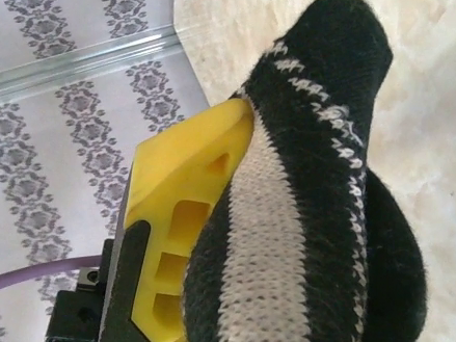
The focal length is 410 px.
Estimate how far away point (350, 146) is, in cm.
8.4
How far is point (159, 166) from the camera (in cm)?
9.8
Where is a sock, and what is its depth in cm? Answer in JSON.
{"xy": [276, 284], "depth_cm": 6.9}
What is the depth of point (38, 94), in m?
0.735
